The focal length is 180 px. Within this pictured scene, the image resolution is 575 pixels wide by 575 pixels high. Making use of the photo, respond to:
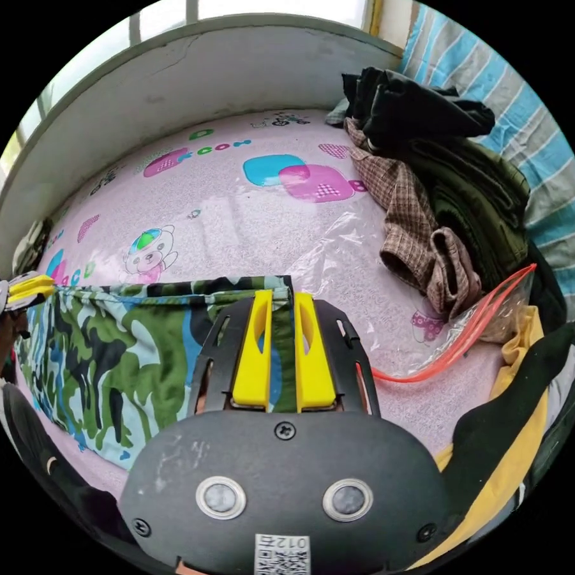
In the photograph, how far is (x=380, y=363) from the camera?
21.2cm

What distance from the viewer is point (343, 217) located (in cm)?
31.0

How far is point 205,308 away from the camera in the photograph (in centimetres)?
22.3

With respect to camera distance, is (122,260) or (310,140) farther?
(310,140)

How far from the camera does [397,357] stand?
215 mm

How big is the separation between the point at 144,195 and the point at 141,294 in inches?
12.33

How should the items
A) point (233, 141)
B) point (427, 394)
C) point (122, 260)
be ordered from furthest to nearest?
point (233, 141), point (122, 260), point (427, 394)

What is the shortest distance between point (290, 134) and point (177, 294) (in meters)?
0.569

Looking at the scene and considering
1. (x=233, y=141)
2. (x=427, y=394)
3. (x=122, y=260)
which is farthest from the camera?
(x=233, y=141)

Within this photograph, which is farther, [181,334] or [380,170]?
[380,170]

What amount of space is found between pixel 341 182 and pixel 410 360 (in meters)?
0.371

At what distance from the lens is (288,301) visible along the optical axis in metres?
0.222

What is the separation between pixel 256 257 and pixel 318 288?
0.106 metres

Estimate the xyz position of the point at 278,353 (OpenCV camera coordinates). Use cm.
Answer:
(-1.0, 8.0, 20.7)

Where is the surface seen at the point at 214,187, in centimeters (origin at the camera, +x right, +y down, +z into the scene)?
(-15.7, -21.7, 33.7)

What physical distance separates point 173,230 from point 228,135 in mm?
425

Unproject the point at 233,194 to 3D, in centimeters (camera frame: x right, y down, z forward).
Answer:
(-10.9, -19.0, 32.8)

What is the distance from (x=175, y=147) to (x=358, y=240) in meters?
0.672

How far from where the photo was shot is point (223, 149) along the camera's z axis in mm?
407

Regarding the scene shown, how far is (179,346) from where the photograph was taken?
0.206 metres

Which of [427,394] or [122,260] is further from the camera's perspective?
[122,260]

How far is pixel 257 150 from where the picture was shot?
402mm

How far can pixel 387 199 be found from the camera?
0.964 ft
